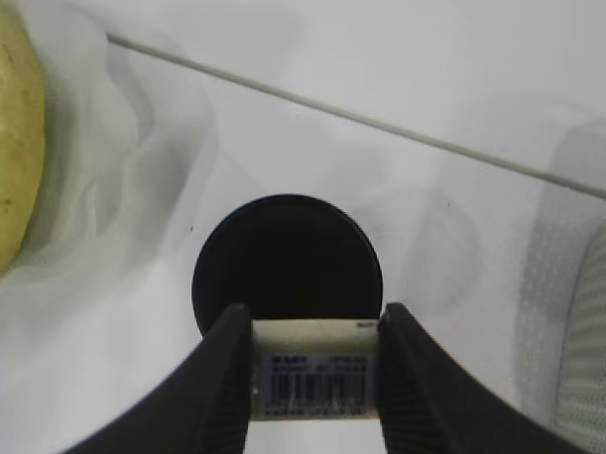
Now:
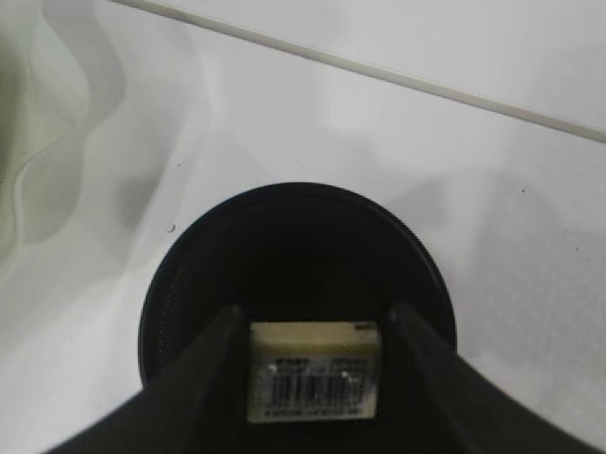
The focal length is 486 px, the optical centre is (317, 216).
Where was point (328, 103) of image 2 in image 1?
[308, 136]
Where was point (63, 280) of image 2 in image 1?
[110, 265]
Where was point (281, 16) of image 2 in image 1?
[273, 69]
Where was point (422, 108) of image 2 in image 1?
[376, 141]
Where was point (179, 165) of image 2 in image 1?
[196, 180]
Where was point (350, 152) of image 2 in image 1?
[324, 172]
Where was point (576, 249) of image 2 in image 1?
[484, 244]
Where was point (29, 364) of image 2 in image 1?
[85, 326]
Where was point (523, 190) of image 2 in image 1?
[448, 202]
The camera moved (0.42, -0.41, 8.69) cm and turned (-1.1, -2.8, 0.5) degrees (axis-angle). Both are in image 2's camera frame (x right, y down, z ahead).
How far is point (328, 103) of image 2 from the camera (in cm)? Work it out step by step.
Match in image 1: (308, 136)
Lens distortion: small
Corrected for the turn = (308, 136) rotated by (1.1, 2.8, -0.5) degrees = (331, 126)
Disparity in y = 126 - 103 = 23 px
Pixels from centre = 126 - 216 = -90 px
Depth = (focal length × move down - pixels from centre × move ahead) / disparity = (486 × (-0.41) - (-90) × 8.69) / 23 = (-199.26 - (-782.1)) / 23 = 582.84 / 23 = 25.3 cm
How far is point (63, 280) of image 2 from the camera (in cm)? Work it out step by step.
Match in image 1: (110, 265)
Lens distortion: small
Corrected for the turn = (110, 265) rotated by (1.1, 2.8, -0.5) degrees = (138, 256)
Disparity in x = 138 - 63 = 75 px
Pixels from centre = 138 - 317 = -179 px
Depth = (focal length × move right - pixels from centre × move ahead) / disparity = (486 × 0.42 - (-179) × 8.69) / 75 = (204.12 - (-1555.51)) / 75 = 1759.63 / 75 = 23.5 cm
